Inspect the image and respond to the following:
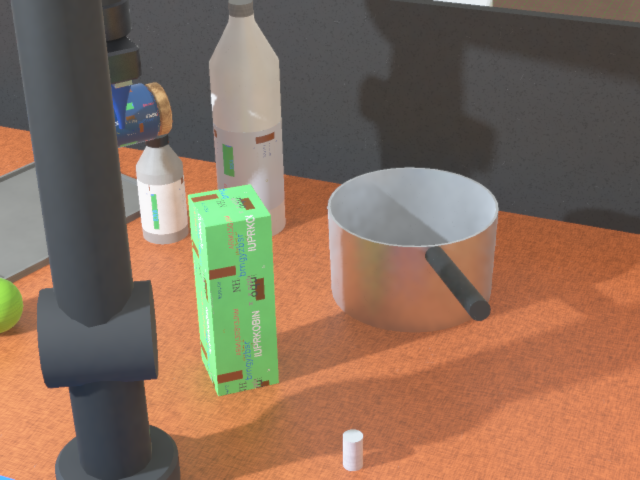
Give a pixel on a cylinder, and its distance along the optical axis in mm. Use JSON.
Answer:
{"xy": [353, 450], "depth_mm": 1127}

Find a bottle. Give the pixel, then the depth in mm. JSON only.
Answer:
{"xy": [248, 111], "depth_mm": 1453}

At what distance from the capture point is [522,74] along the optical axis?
162.6 cm

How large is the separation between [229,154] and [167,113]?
146mm

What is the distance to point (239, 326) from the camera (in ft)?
3.98

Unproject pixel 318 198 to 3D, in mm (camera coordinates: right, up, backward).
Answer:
(-2, 58, -1643)

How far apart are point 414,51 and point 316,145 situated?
9.18 inches

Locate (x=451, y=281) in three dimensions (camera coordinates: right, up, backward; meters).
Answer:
(0.135, -0.043, -1.198)

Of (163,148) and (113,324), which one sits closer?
(113,324)

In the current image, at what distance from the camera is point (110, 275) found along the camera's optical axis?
0.99 m

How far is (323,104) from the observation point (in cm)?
177.3

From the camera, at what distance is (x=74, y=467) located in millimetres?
1100

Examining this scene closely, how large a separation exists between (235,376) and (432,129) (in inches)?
24.55

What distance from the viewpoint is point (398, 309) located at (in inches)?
52.48

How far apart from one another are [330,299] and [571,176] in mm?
461

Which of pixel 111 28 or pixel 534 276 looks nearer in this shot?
pixel 111 28

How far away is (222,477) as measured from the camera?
1135mm

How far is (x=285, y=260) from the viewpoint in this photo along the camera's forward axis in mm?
1495

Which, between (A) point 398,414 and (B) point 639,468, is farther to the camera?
(A) point 398,414
